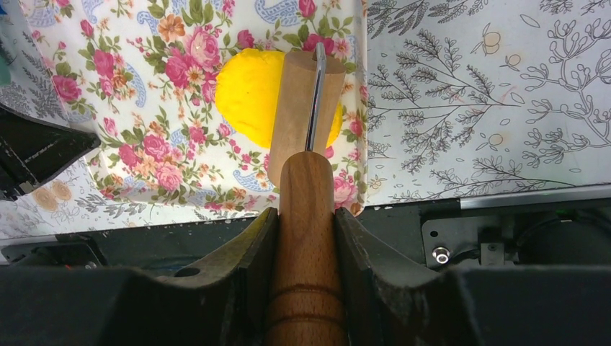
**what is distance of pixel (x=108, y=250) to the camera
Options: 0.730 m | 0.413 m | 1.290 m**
0.413 m

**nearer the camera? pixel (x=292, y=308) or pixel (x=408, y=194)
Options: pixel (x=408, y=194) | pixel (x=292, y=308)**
pixel (x=292, y=308)

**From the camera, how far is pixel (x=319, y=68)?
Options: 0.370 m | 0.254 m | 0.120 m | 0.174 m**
0.174 m

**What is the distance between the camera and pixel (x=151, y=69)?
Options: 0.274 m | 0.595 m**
0.274 m

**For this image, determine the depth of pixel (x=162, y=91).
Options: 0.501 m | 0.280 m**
0.280 m

